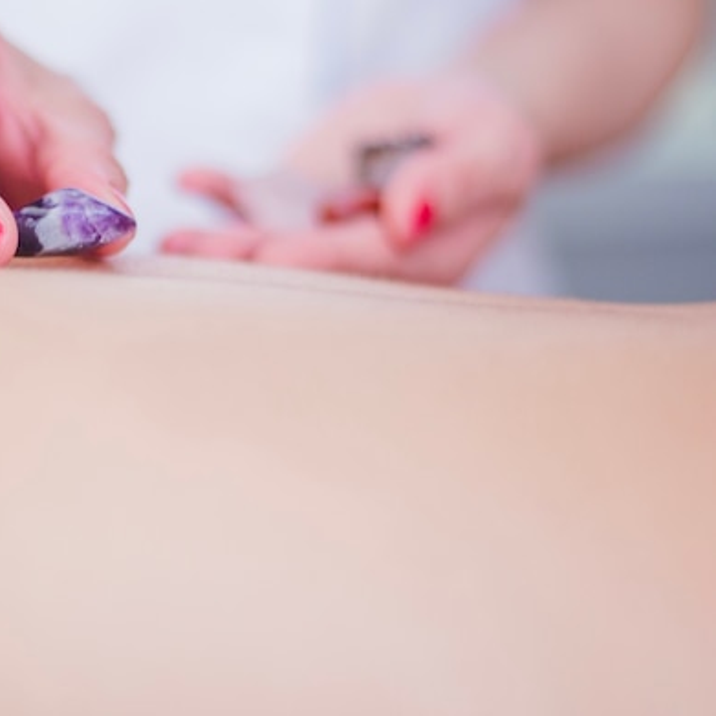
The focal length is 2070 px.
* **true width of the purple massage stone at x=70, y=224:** 1.7 centimeters
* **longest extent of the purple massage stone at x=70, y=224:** 2.9 centimeters
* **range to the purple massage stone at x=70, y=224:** 53.2 centimeters
